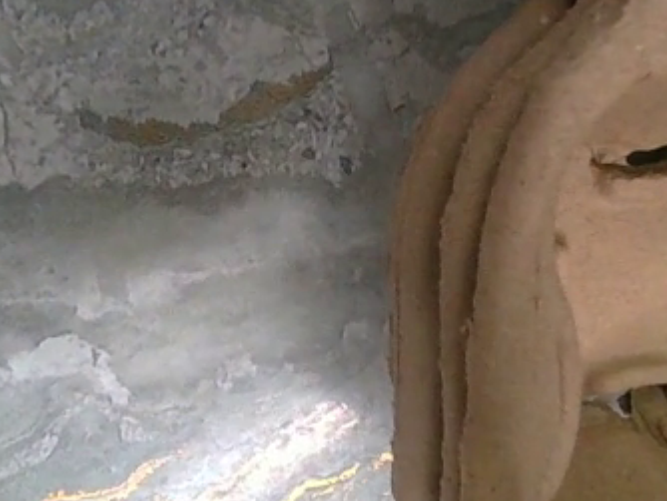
Q1. What is the depth value of pixel (558, 22), in inches? Number only.
A1. 3.4

Q2. Which one is deeper in the image, pixel (546, 494) or pixel (98, 436)?
A2. pixel (98, 436)

Q3. If you measured from the camera, how much farther would pixel (130, 382) be than pixel (436, 186), in inches? Number only.
A3. 1.9

Q4. distance from camera to pixel (650, 488), in inches? Number only.
A4. 4.9

Q5. how far is it pixel (650, 488) to pixel (130, 382)
Report lengths in inches. Number only.
A5. 3.5

Q6. Give me the depth of pixel (318, 312). Report lengths in inches. Number only.
A6. 5.6

Q7. How much is the distance from pixel (436, 186) to pixel (318, 312), in inches? Number only.
A7. 2.3

